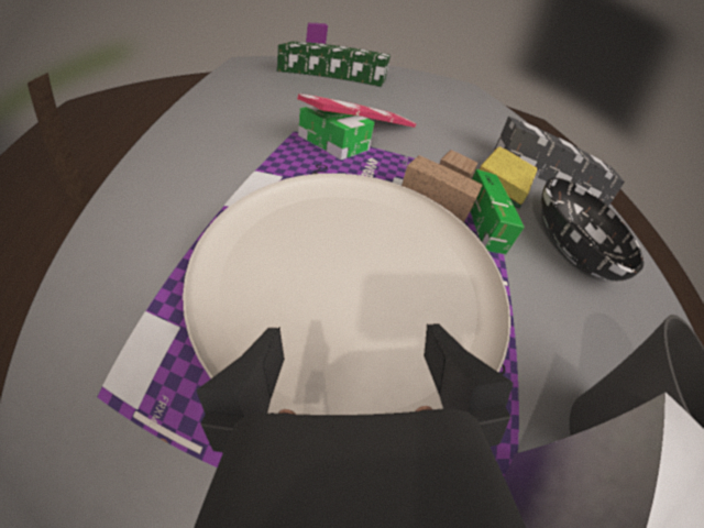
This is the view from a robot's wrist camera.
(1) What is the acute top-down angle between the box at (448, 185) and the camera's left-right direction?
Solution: approx. 32°
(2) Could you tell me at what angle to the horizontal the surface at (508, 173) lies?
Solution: approx. 1°
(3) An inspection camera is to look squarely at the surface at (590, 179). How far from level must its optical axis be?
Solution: approx. 0°
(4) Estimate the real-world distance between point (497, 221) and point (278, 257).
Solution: approx. 18.6 cm
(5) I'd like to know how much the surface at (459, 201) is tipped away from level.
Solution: approx. 90°
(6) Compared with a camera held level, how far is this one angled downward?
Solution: approx. 48°
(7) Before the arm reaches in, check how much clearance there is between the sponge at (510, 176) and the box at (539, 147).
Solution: approx. 0.8 cm
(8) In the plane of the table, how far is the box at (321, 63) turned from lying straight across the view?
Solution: approx. 13°
